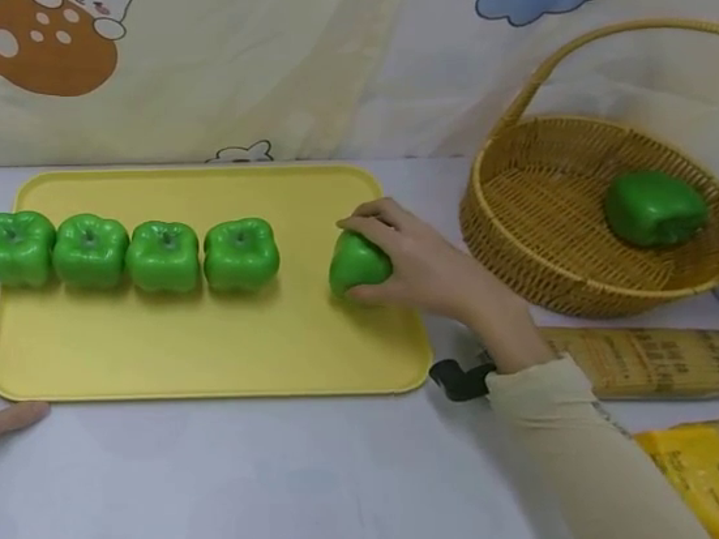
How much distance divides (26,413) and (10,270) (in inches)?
5.76

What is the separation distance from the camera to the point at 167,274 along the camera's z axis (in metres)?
0.549

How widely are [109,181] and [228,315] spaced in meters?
0.238

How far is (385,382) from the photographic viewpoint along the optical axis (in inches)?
24.13

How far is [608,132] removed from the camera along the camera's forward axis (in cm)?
78.7

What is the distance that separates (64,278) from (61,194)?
15.8cm

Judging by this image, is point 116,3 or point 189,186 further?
point 189,186

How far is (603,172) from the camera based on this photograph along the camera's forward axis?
825 mm

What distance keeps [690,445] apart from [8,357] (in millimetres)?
581

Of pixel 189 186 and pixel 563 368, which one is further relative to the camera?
pixel 189 186

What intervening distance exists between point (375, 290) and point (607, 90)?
16.05 inches

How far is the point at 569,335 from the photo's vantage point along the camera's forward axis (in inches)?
26.17

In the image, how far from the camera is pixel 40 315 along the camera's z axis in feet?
1.829

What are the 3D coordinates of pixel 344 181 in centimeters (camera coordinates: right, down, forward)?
(-1.7, -11.6, 74.5)

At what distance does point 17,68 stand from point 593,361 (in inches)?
24.24

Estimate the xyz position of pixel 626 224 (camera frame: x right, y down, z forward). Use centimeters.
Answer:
(27.1, -5.8, 75.0)

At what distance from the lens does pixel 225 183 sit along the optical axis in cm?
71.3

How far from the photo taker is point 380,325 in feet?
2.111

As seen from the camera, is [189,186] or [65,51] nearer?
[65,51]

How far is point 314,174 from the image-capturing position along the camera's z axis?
750 mm

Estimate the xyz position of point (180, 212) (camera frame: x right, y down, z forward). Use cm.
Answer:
(-19.4, -6.8, 65.4)
